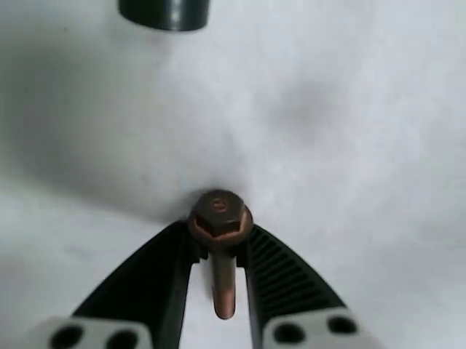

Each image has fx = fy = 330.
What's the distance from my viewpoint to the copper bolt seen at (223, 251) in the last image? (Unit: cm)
11.2cm
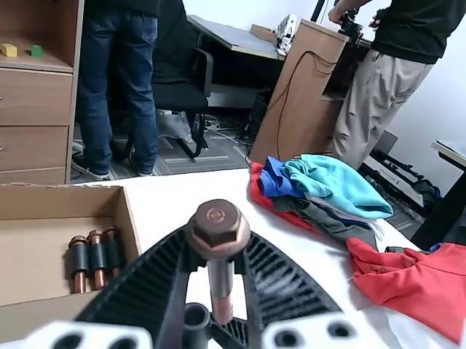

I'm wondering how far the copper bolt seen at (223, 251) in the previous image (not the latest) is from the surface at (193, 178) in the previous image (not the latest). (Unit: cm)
2.9cm
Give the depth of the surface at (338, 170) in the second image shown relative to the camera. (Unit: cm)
60.3cm
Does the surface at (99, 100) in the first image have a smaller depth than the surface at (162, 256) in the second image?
Yes
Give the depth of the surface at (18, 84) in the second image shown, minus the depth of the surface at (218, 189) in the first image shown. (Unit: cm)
87.7cm
